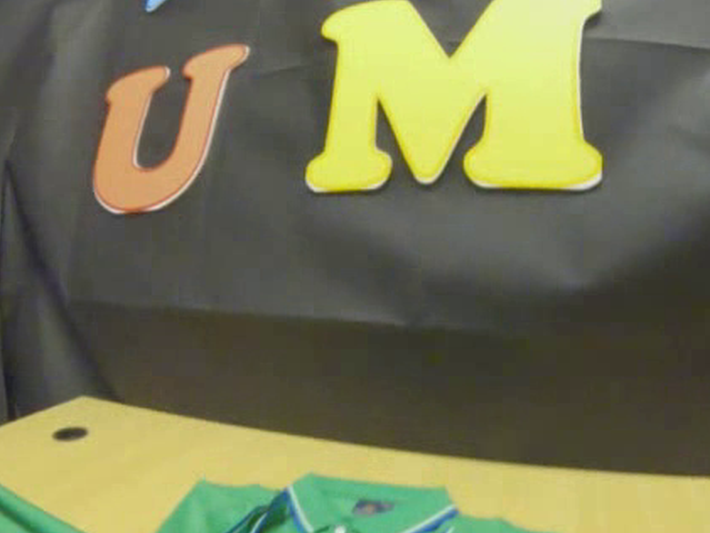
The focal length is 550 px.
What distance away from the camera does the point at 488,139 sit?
559 mm

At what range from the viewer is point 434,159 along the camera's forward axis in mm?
585

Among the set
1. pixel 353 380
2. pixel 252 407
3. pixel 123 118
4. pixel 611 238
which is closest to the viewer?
pixel 611 238

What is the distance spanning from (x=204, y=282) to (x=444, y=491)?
0.430 meters

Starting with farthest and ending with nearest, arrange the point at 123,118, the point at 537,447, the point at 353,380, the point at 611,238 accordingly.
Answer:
the point at 123,118
the point at 353,380
the point at 537,447
the point at 611,238

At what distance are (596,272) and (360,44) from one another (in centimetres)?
44.2

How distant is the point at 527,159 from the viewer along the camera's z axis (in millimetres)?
537

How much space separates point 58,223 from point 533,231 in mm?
797

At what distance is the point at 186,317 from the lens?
715 millimetres

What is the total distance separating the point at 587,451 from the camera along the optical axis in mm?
521

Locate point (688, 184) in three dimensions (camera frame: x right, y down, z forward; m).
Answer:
(0.316, -0.108, 0.453)

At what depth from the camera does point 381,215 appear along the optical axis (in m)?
0.607

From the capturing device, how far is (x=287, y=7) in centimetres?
72.9

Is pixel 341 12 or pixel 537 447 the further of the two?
pixel 341 12

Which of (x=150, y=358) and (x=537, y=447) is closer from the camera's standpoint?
(x=537, y=447)

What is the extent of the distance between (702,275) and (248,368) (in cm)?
55.0

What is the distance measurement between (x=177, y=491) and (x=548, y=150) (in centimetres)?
56.1

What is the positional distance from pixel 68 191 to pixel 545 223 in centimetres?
80.0

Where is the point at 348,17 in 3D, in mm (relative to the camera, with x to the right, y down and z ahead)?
(-31, -390, 669)

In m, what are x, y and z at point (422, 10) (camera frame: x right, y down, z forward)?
(0.062, -0.380, 0.624)

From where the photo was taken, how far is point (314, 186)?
2.137 ft

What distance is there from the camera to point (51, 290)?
863 millimetres

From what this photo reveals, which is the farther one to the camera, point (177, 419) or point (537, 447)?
point (177, 419)
